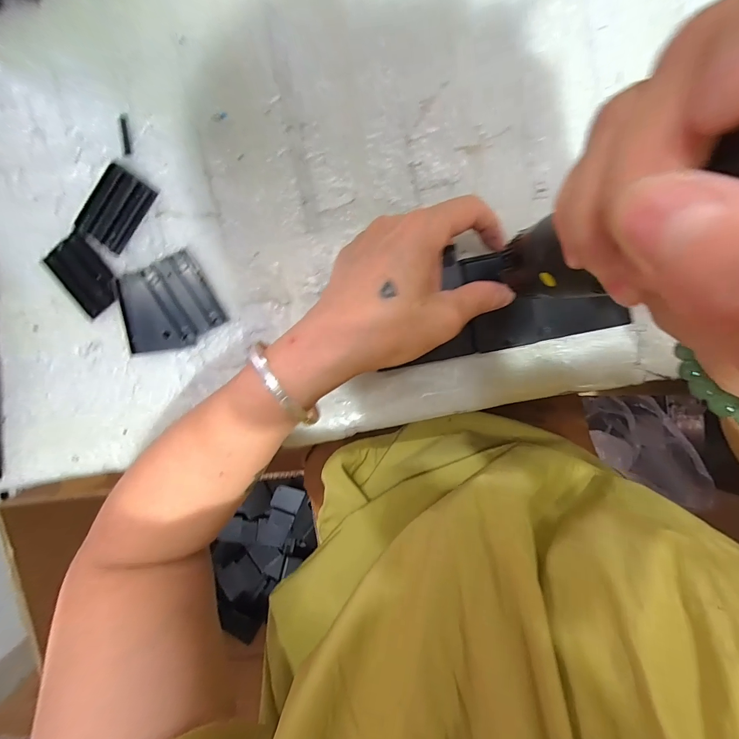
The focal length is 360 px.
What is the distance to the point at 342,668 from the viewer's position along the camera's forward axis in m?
0.16

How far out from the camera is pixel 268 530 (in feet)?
2.96

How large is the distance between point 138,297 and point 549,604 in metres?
0.29

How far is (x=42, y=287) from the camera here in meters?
0.26

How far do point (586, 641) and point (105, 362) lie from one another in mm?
326

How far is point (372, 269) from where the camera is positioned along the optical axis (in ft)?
0.58

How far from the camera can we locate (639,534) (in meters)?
0.17

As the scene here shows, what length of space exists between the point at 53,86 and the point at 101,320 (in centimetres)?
15.6

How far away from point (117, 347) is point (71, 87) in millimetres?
175

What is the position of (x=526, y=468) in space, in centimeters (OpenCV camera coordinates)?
(10.4, 6.5, 23.5)

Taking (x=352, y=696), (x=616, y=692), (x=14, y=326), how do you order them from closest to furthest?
(x=616, y=692), (x=352, y=696), (x=14, y=326)

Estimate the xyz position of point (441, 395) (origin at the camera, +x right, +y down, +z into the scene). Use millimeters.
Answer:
(52, 19, 254)

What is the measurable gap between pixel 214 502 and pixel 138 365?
12.4 cm

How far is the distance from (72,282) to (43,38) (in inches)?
6.27

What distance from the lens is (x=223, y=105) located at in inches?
9.42

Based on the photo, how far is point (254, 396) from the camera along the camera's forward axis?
186 mm

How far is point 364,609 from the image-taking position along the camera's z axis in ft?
0.58

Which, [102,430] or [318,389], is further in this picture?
[102,430]

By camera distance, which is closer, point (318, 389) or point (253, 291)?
point (318, 389)

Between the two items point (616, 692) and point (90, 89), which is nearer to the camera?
point (616, 692)

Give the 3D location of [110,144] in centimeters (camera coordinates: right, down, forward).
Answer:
(-17.6, -15.4, 24.3)

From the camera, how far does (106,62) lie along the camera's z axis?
0.23 meters

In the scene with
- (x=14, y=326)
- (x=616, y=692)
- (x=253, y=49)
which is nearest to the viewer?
(x=616, y=692)
